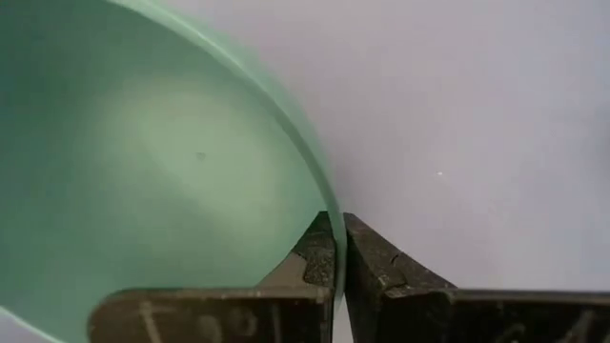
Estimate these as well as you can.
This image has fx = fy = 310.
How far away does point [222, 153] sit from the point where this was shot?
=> about 5.0 in
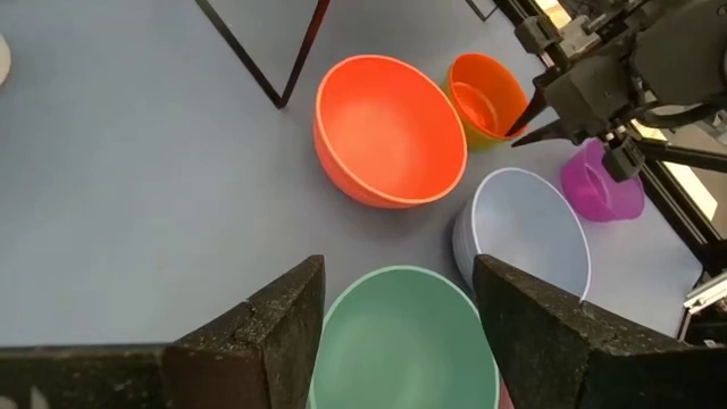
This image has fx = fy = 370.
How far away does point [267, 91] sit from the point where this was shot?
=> about 14.5 in
